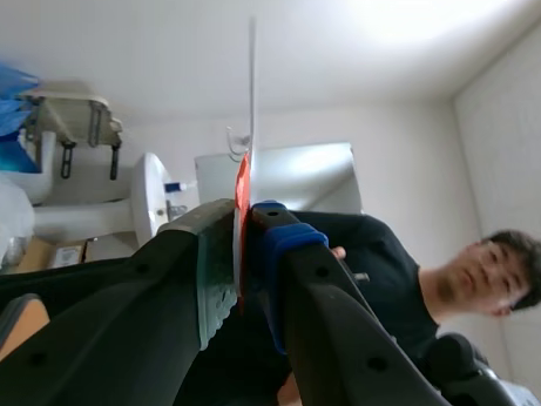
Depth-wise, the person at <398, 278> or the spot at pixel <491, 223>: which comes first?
The person at <398, 278>

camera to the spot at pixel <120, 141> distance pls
About 2.29 m

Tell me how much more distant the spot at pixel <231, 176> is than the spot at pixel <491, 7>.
About 0.85 m

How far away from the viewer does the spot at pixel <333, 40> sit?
About 1.83 m

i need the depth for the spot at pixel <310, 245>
About 0.10 m

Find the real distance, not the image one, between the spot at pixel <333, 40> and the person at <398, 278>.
About 1.17 m

